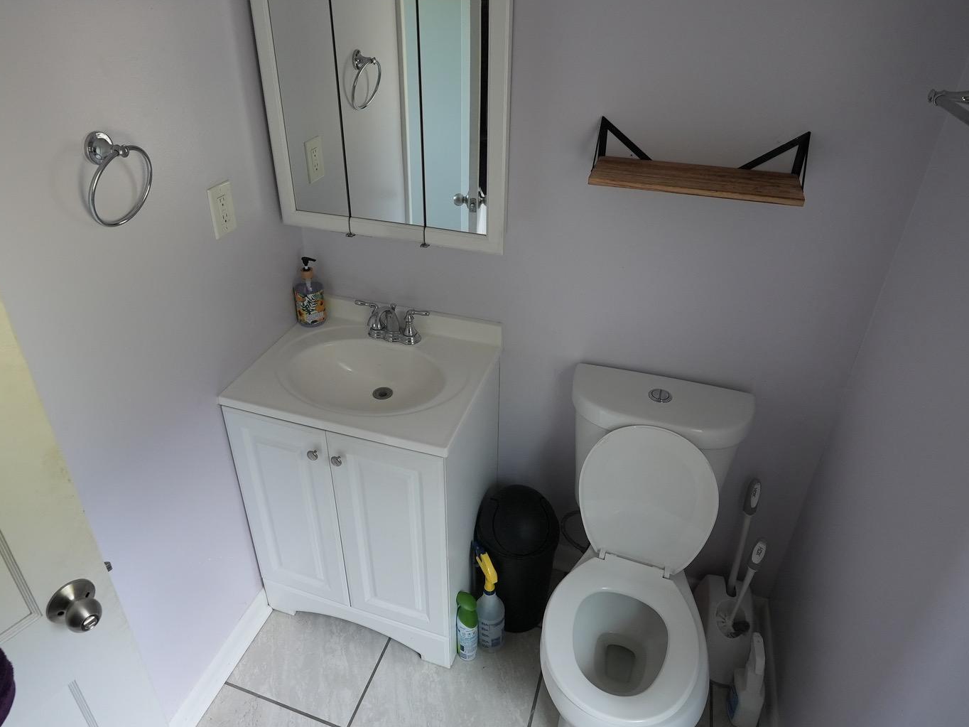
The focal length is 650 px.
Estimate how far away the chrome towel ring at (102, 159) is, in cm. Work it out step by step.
Edges: (105, 132), (105, 227)
True size across the line of sight ≈ 17.3 cm
Apparent size = 227 - 132 = 95 px
Distance from the camera = focal length · true size / apparent size = 650 · 17.3 / 95 = 118.4 cm
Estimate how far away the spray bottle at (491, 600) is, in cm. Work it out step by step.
Edges: (486, 551), (488, 650)
True size across the line of sight ≈ 28.6 cm
Apparent size = √((488 - 486)² + (650 - 551)²) = 99 px
Distance from the camera = focal length · true size / apparent size = 650 · 28.6 / 99 = 187.8 cm
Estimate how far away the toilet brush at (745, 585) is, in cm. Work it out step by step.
Edges: (760, 541), (727, 635)
True size across the line of sight ≈ 27.6 cm
Apparent size = √((760 - 727)² + (635 - 541)²) = 100 px
Distance from the camera = focal length · true size / apparent size = 650 · 27.6 / 100 = 179.4 cm
